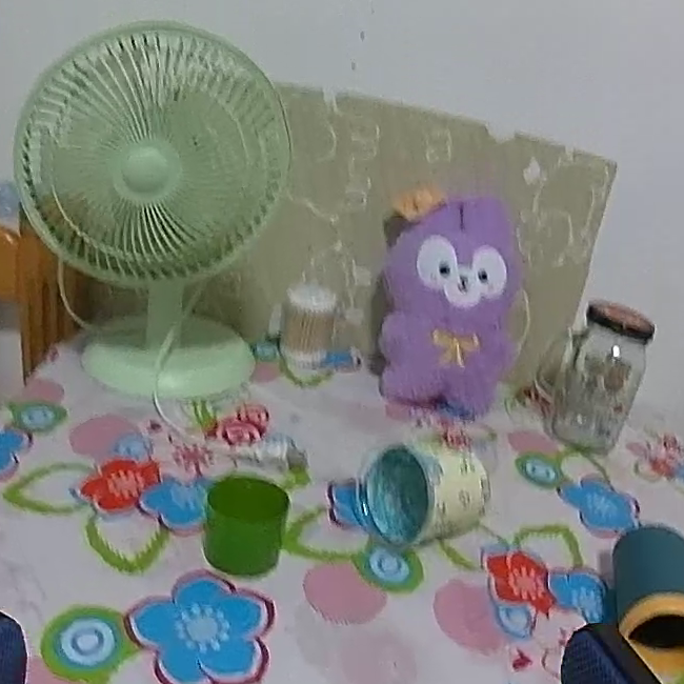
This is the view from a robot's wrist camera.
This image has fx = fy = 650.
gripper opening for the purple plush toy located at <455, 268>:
12 cm
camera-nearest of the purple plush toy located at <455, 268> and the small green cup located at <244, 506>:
the small green cup
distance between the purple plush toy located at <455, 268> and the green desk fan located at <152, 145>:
32 cm
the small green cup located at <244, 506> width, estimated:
5 cm
